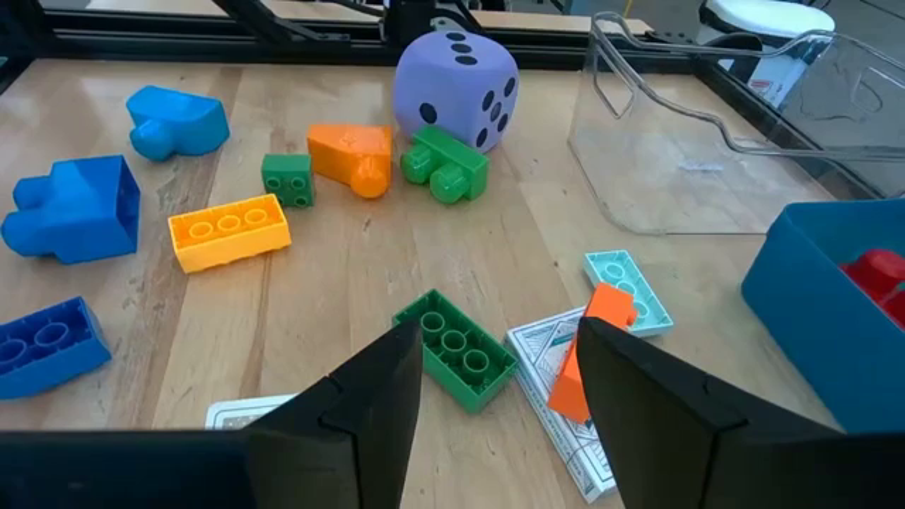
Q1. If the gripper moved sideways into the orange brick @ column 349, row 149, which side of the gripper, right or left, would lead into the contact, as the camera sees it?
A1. left

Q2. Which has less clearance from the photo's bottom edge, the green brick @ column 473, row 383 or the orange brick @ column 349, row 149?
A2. the green brick

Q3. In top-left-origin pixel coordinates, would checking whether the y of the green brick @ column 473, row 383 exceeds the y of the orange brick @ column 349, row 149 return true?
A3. yes

